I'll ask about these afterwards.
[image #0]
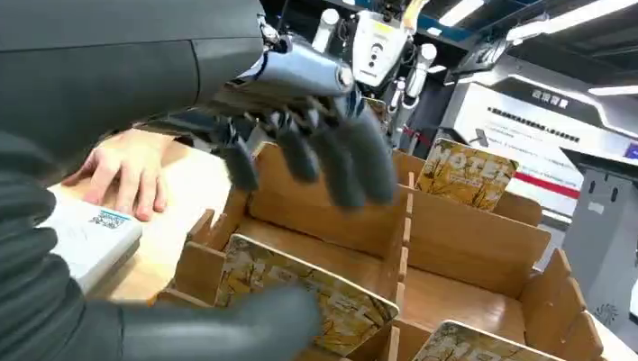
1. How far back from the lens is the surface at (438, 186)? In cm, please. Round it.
24 cm
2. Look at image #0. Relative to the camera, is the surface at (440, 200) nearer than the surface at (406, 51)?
yes
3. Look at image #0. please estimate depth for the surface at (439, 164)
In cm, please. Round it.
23 cm
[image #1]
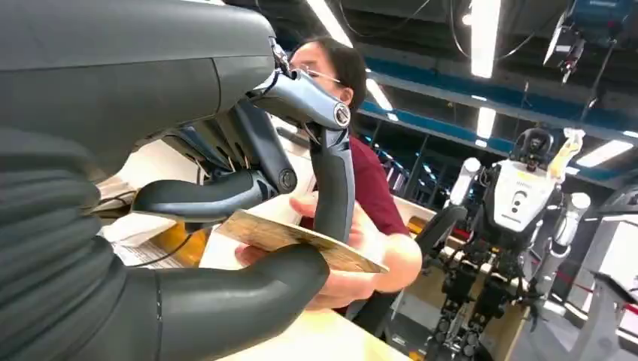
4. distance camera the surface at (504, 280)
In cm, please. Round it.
165 cm
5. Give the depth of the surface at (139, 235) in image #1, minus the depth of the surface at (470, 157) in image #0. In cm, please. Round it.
27 cm
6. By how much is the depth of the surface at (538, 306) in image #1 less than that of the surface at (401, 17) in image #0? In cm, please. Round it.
33 cm
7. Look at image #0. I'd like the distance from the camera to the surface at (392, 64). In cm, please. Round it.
188 cm
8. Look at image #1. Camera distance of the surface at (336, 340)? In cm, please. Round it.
46 cm
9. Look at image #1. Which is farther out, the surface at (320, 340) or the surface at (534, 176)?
the surface at (534, 176)
